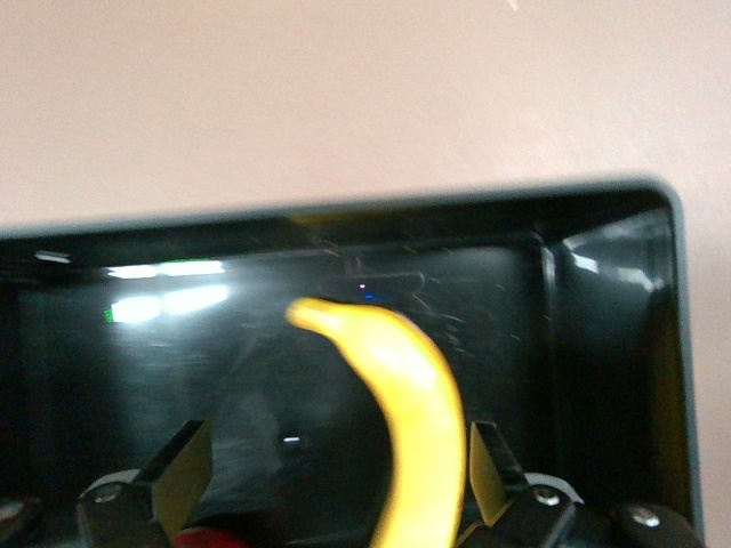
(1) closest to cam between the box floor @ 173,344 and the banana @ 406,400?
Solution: the banana
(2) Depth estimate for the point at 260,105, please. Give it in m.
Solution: 0.246 m
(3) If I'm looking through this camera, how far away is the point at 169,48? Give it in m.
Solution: 0.247 m
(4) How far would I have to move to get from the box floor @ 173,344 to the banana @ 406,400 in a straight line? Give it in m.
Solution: 0.137 m
